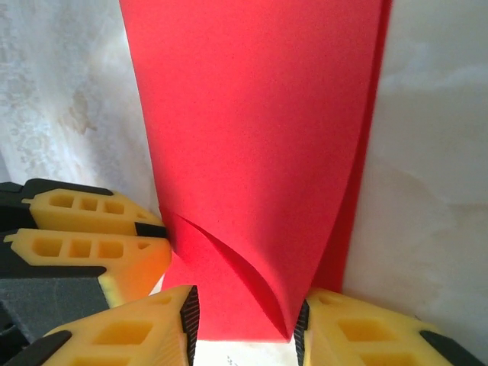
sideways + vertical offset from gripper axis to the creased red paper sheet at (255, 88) The in-plane displacement from the gripper axis to the creased red paper sheet at (255, 88) amounts to 3 mm to the right and 60 mm up.
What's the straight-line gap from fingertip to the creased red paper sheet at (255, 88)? The creased red paper sheet at (255, 88) is 64 mm away.
